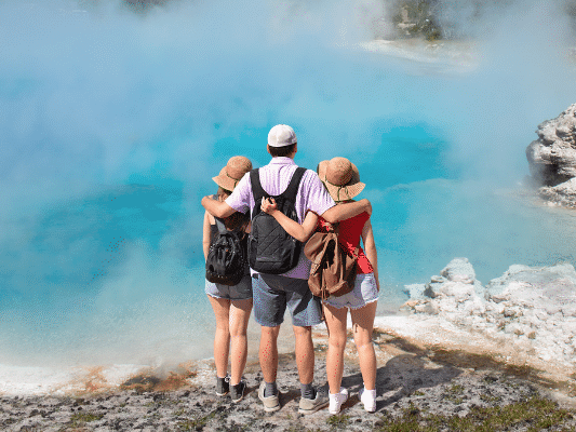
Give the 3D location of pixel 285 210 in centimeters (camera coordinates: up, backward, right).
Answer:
(4, -387, 0)

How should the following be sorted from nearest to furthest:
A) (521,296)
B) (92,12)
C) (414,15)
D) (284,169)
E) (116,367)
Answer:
(284,169), (116,367), (521,296), (92,12), (414,15)

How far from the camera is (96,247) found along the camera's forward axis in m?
10.6

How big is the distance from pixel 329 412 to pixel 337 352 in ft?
1.61

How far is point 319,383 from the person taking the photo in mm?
5085

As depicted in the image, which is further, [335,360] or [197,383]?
[197,383]

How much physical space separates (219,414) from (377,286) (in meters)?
1.48

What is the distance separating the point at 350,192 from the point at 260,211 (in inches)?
21.4

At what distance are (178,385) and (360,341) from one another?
6.47 ft

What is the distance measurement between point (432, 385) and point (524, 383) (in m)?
0.79

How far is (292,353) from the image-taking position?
19.8 feet

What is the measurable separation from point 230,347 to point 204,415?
1.60 feet

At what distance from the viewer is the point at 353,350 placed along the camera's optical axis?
611 cm

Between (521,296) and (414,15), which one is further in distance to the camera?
(414,15)

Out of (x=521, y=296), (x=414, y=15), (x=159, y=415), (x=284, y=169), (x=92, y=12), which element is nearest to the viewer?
(x=284, y=169)

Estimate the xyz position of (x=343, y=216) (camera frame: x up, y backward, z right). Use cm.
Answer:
(0, -378, 33)

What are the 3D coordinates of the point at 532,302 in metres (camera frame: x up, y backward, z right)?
(-1.03, -7.19, 2.85)

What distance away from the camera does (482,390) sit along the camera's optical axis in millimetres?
4902

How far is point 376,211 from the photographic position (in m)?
12.4

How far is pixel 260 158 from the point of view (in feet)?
60.1

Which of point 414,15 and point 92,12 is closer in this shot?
point 92,12

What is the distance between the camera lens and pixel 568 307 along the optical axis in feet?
22.9

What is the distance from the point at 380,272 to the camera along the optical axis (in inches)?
359
